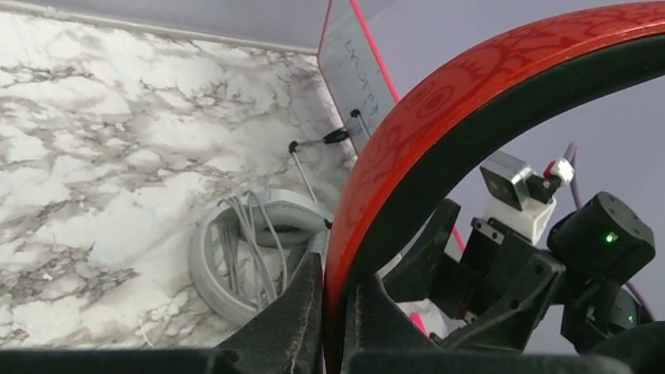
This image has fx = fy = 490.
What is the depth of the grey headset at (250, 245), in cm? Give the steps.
Physical span ≈ 18.1 cm
Edge pixels: (197, 289), (308, 198)
Span in the image = √((308 − 197)² + (289 − 198)²) = 144 px
Distance from the camera = focal length × physical span ÷ span in the image = 490 × 18.1 ÷ 144 = 61.6 cm
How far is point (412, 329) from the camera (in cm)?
8.5
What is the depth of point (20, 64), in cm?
53.5
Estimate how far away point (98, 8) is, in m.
0.64
